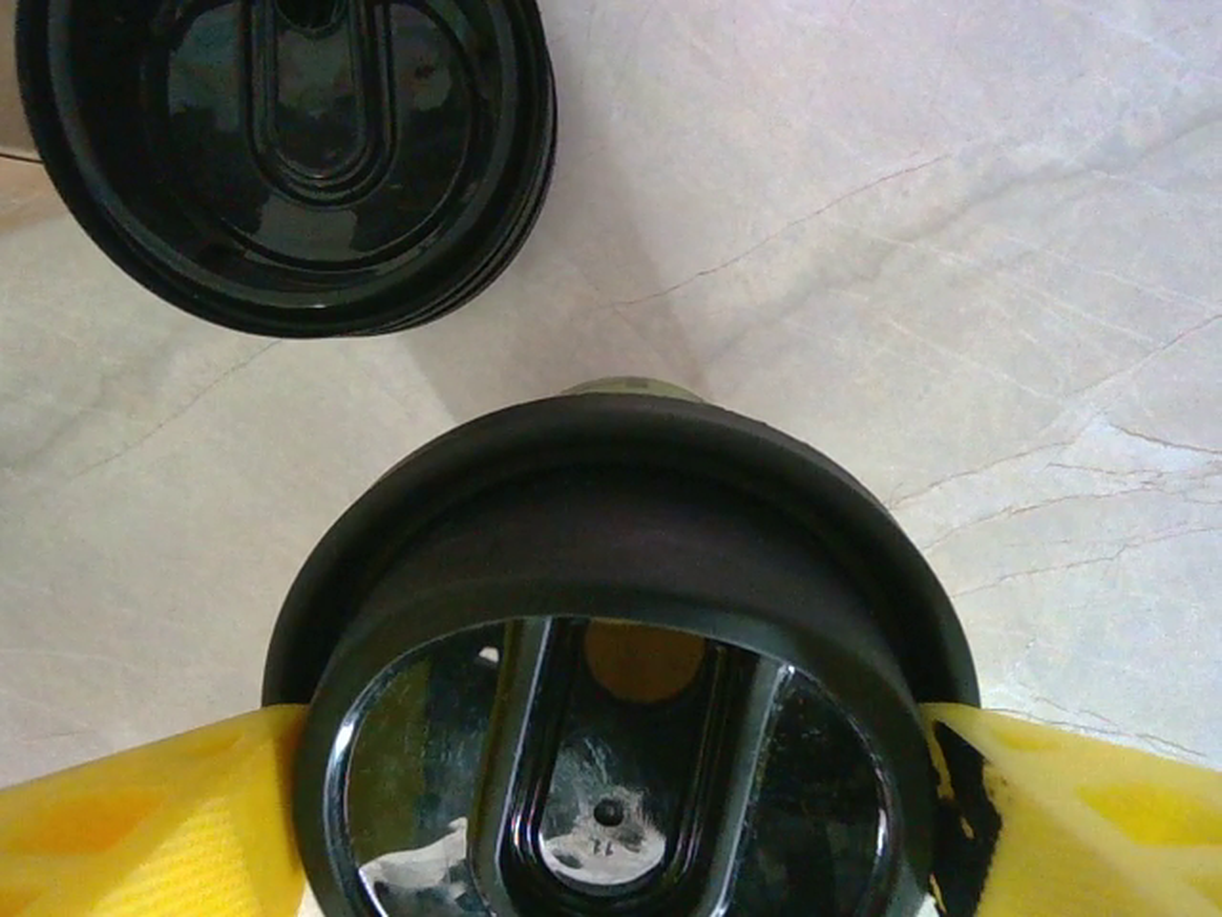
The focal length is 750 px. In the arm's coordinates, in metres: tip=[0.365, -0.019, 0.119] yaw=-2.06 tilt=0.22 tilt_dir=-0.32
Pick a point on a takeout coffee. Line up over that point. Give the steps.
Takeout coffee: pixel (611, 631)
Going straight down, the gripper lands at: (614, 744)
Gap right in the picture ≈ 0.000 m
Gap up in the picture ≈ 0.021 m
Picture right, in the arm's axes = (cos(yaw), sin(yaw)) = (cos(-2.06), sin(-2.06)) = (-0.470, -0.883)
Picture up, in the arm's axes = (-sin(yaw), cos(yaw)) = (0.883, -0.470)
Move = gap right × picture right + gap up × picture up = 0.000 × (-0.470, -0.883) + 0.021 × (0.883, -0.470) = (0.019, -0.010) m
Goal = tip + move = (0.365, -0.019) + (0.019, -0.010) = (0.384, -0.029) m
Distance to move = √(0.019² + (-0.010)²) = 0.021 m
Lined up to begin with (within 0.02 m)? 0.021 ≥ 0.02, so no
